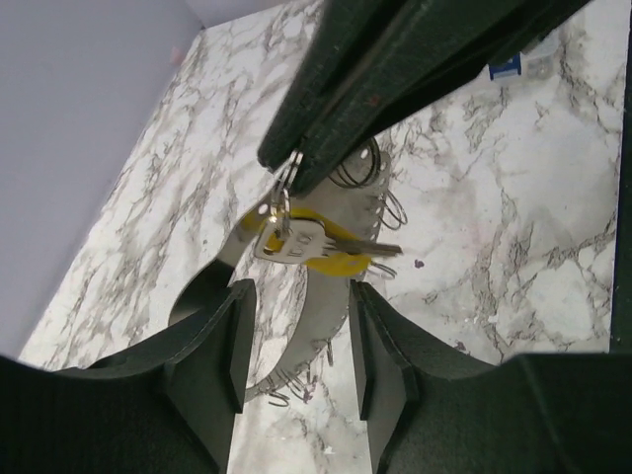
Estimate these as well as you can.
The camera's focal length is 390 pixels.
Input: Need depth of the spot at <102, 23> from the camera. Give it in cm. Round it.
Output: About 64 cm from the camera.
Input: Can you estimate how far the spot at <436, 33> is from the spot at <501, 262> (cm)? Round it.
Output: Approximately 26 cm.
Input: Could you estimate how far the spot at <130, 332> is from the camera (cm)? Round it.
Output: The depth is 48 cm.
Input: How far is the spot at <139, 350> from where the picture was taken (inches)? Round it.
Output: About 3 in.
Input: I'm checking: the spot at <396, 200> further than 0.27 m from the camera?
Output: yes
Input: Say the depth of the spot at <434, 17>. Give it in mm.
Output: Estimated at 80 mm.
